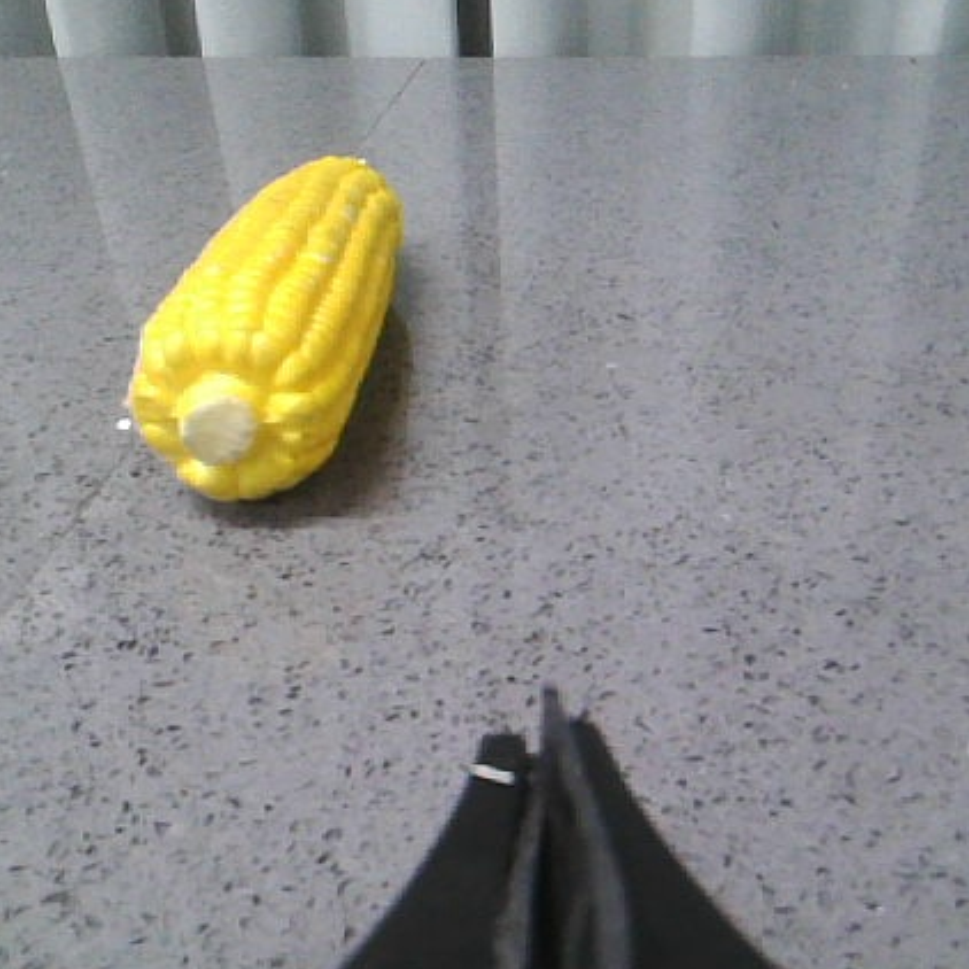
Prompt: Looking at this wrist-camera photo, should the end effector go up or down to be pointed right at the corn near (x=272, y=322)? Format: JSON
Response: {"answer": "up"}

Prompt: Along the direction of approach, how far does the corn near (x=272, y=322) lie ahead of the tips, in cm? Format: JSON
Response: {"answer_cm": 13.9}

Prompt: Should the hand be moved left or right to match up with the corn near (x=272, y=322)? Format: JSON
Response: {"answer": "left"}

